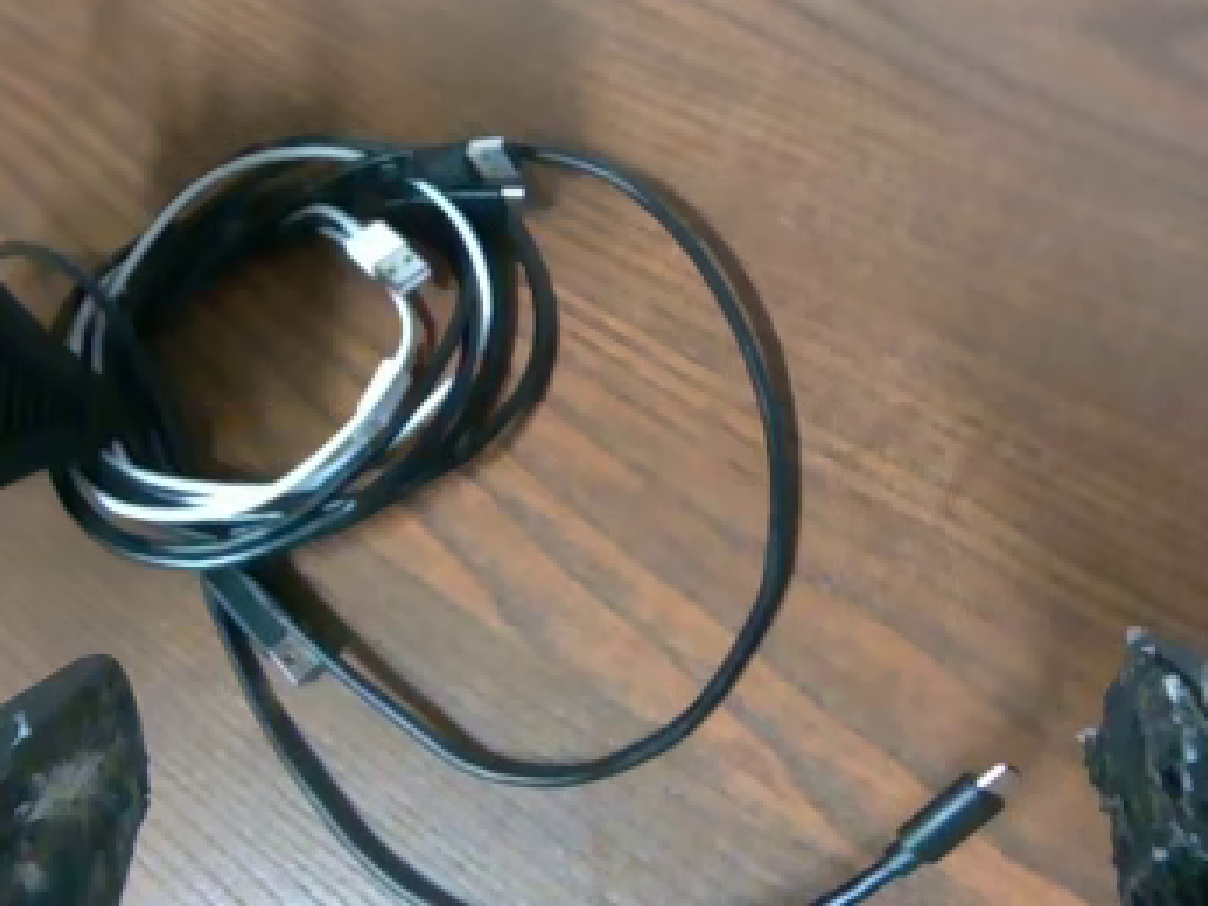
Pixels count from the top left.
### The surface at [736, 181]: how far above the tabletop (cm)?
0.0

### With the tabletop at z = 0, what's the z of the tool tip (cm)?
18.7

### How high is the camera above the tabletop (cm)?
28.6

